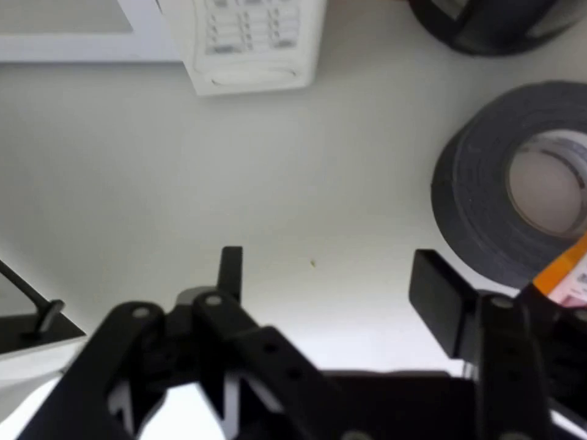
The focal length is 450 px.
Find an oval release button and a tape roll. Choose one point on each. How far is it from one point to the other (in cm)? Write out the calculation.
Oval release button: pixel (232, 77), depth ≈ 34.6 cm
Tape roll: pixel (531, 124), depth ≈ 31.6 cm
Difference in the image plane ≈ 21.5 cm
Depth difference = 34.6 − 31.6 = 3.0 cm
Distance = √(difference in the image plane² + depth difference²) = √(21.5² + 3.0²) = 21.7 cm
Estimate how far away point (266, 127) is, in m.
0.373
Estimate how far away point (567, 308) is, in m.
0.117
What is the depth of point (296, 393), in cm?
8.0
